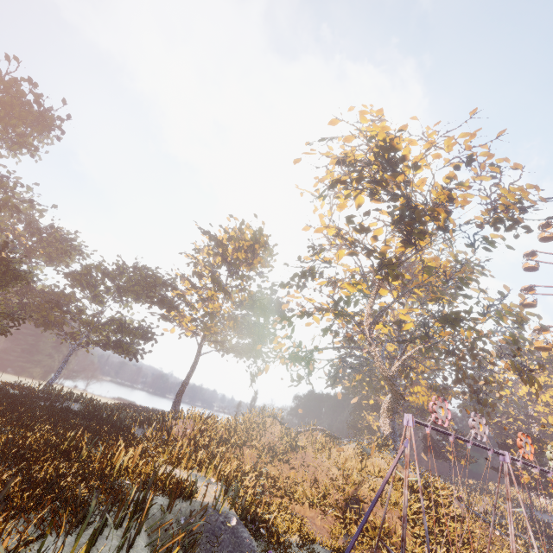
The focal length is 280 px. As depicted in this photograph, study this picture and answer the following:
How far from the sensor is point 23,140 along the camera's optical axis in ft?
95.7

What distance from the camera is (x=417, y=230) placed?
1934cm

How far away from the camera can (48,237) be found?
129 feet

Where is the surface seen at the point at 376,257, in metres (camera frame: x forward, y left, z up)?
(21.06, -7.60, 1.42)

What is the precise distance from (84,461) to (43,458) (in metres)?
1.53

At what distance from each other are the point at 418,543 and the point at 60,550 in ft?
53.8

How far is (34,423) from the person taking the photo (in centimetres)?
1419

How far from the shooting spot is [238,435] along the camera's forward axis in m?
22.5

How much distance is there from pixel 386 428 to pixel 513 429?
5965 centimetres

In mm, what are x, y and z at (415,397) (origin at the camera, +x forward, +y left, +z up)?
(49344, -24749, -21511)

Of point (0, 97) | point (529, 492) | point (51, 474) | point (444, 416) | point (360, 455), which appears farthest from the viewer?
point (529, 492)

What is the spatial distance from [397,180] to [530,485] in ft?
155

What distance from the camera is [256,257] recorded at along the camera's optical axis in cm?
4744

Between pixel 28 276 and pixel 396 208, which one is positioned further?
pixel 28 276

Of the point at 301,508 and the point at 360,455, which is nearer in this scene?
the point at 301,508

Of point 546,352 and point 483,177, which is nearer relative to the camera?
point 483,177

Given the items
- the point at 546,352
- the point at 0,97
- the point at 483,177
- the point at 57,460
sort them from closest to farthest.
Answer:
1. the point at 57,460
2. the point at 483,177
3. the point at 0,97
4. the point at 546,352

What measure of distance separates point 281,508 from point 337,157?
2253 centimetres

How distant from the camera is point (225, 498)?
431 inches

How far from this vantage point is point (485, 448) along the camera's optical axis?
39.2 ft

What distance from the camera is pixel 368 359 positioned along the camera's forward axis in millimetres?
26172

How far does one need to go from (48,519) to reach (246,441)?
56.5 feet

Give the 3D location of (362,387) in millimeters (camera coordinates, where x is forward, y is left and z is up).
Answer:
(49750, -15469, -19978)
